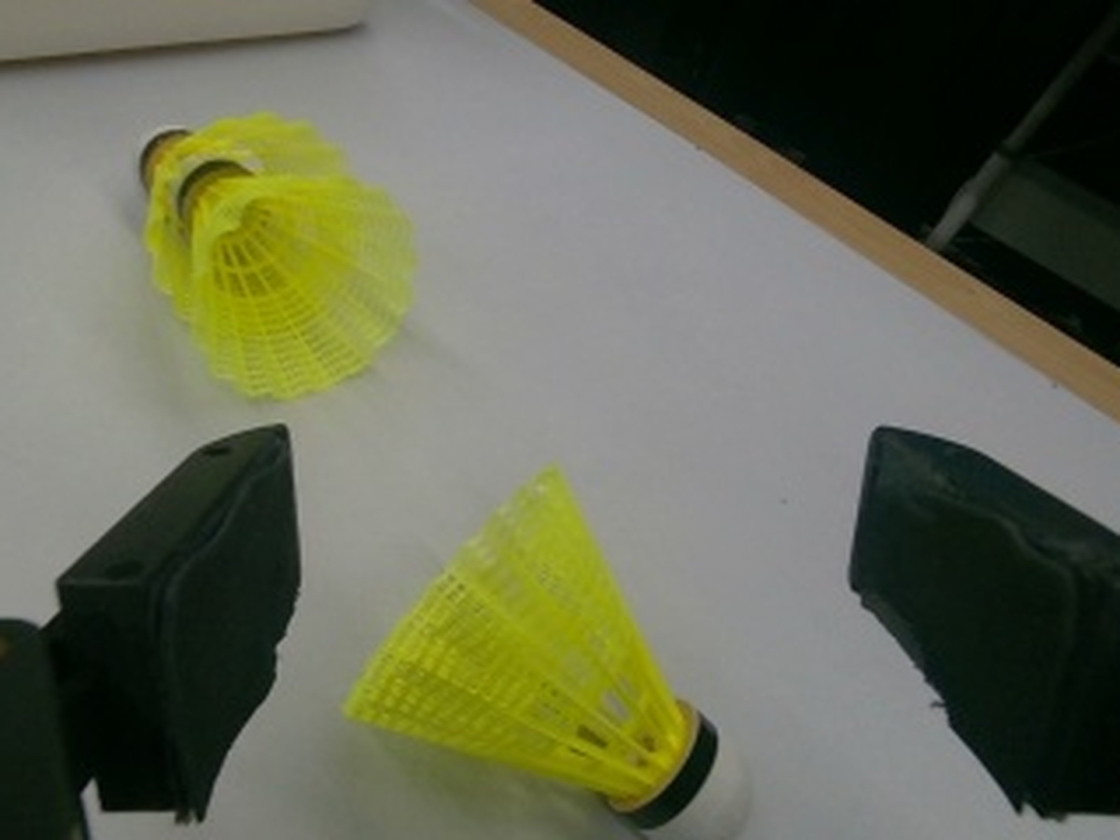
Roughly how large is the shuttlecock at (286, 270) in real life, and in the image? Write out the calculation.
Real span ≈ 7.6 cm
Opposite edges: (258, 118), (308, 390)
Span in pixels = sqrt((308 - 258)^2 + (390 - 118)^2) = 277 px
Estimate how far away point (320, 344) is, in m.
0.227
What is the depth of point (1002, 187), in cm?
142.2
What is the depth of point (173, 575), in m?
0.064
